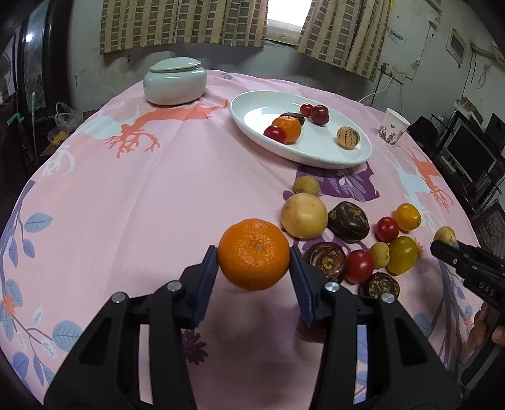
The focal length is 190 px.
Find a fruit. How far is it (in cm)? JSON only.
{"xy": [253, 249], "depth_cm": 10.4}
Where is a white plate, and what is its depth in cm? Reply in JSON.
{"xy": [255, 110], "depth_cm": 33.7}
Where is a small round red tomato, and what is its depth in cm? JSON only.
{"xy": [386, 228], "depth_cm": 17.8}
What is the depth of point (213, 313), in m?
0.122
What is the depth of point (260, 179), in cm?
22.2
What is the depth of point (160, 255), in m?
0.143
